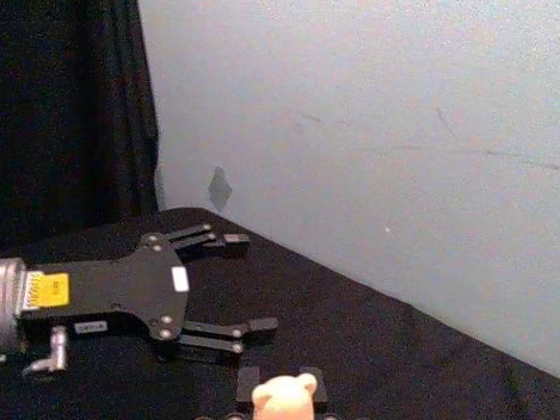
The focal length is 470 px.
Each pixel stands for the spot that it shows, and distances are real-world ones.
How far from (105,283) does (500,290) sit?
34.4 centimetres

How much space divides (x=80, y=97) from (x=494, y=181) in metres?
0.719

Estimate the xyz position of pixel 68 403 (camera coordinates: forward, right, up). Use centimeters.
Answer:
(37.0, -17.4, -16.0)

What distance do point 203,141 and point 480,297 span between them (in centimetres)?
49.4

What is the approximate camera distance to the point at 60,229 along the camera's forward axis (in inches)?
34.60

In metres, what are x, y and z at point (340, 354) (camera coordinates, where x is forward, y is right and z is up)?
(0.432, 0.056, -0.135)

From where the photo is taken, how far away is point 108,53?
32.09 inches

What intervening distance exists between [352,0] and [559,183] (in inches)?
10.43

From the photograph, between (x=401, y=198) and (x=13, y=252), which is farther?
(x=13, y=252)

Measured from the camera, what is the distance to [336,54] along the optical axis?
1.710ft

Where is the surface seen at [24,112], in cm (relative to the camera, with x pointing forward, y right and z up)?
(79.5, -44.1, 16.8)

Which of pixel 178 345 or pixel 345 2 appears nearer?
pixel 178 345

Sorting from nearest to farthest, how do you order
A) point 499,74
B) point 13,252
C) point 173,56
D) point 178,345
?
point 178,345, point 499,74, point 13,252, point 173,56

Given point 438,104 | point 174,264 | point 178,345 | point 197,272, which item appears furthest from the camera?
point 197,272

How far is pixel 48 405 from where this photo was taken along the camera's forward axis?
0.368m

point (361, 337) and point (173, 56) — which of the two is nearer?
point (361, 337)

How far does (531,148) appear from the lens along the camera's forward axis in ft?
1.273

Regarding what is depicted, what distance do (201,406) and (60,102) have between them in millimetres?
662

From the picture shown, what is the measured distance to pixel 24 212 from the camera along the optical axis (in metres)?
0.832

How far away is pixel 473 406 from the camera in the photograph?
36.8 cm

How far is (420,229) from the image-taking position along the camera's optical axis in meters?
0.486

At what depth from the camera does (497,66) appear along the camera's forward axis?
39.5 centimetres

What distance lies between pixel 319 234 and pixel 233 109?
22.9 cm
